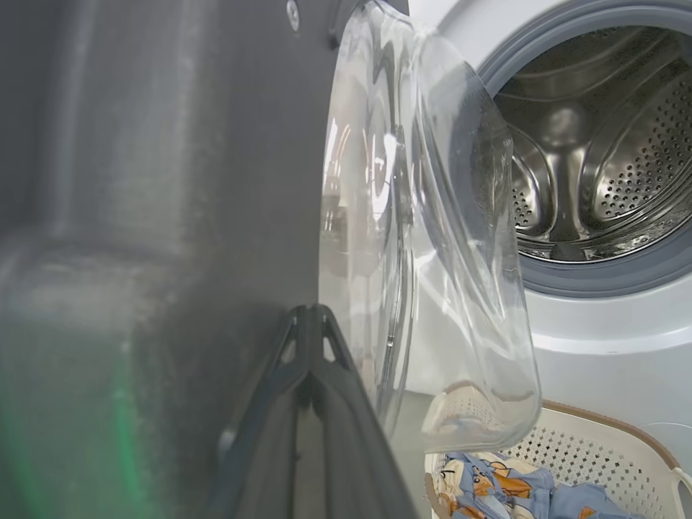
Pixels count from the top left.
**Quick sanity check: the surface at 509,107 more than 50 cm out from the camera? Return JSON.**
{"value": true}

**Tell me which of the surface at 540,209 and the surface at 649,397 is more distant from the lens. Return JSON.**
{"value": "surface at 540,209"}

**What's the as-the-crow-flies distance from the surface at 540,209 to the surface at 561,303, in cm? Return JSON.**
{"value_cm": 33}

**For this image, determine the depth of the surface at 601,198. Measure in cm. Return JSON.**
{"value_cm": 69}

